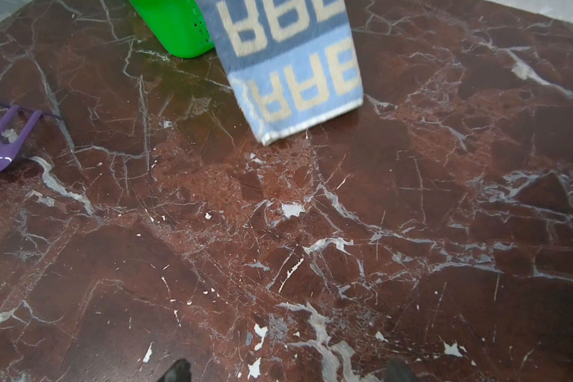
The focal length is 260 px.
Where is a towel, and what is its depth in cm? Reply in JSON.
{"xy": [280, 32], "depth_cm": 22.3}
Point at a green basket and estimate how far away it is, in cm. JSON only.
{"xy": [166, 7], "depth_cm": 26.4}
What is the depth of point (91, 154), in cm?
28.4
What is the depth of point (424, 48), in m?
0.31
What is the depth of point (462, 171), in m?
0.24
